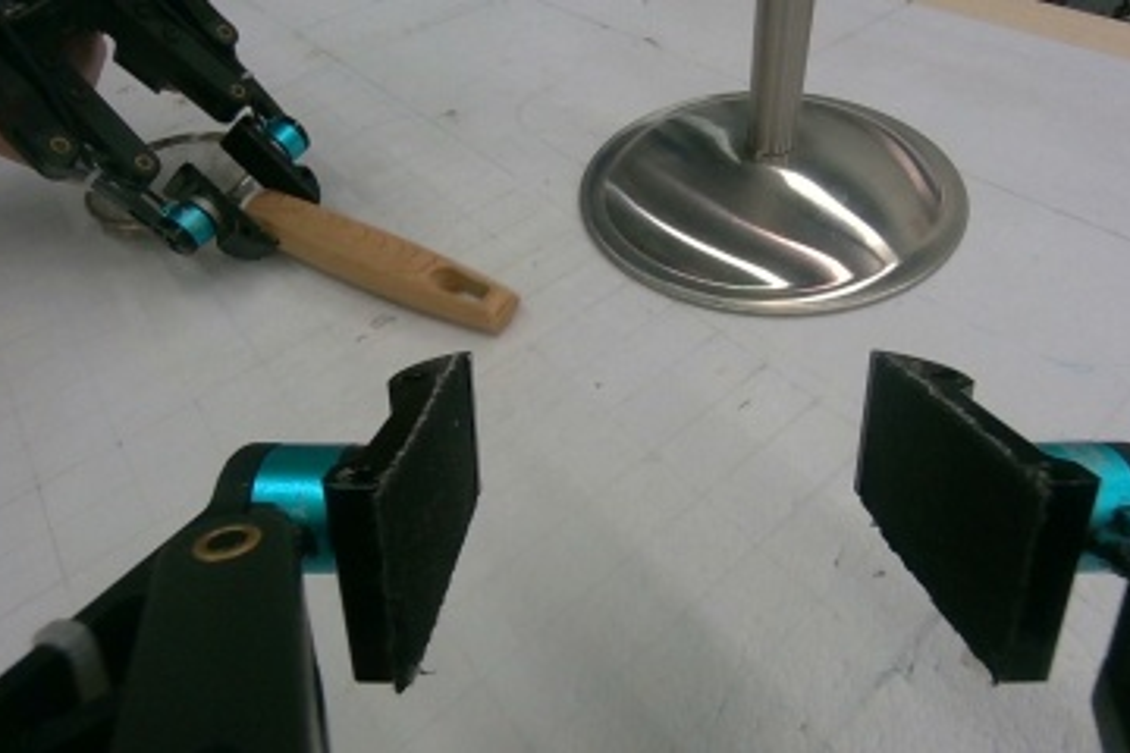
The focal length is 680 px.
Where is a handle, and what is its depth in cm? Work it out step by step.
Pixel: (381, 261)
Opposite edges: (367, 289), (389, 234)
Apparent size = √((389 - 367)² + (289 - 234)²) = 59 px
Real size ≈ 2.2 cm
Distance from the camera = focal length × real size / apparent size = 680 × 2.2 / 59 = 25.4 cm
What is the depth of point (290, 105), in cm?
35.6
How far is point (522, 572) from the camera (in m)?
0.17
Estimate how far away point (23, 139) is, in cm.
21.0
